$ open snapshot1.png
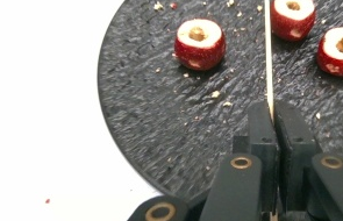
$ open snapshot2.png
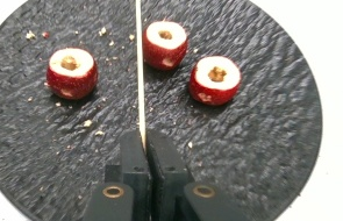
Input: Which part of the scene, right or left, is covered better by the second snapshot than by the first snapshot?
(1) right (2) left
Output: (1)
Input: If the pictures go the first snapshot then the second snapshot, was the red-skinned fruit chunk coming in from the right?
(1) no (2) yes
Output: (2)
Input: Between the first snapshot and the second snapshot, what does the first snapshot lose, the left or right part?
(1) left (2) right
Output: (2)
